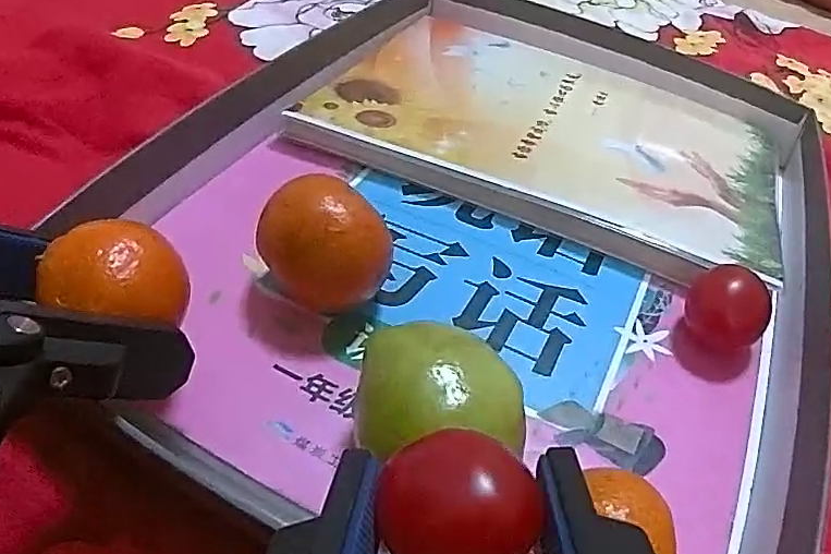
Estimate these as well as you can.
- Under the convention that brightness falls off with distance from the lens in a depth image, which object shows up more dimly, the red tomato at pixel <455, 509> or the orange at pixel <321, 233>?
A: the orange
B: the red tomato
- A: the orange
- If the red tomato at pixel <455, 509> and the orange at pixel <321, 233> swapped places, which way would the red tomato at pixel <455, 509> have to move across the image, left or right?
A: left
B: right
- A: left
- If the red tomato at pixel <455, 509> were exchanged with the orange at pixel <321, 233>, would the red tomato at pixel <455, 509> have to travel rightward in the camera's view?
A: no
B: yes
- A: no
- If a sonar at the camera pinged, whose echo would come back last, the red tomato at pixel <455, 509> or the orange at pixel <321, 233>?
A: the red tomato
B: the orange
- B: the orange
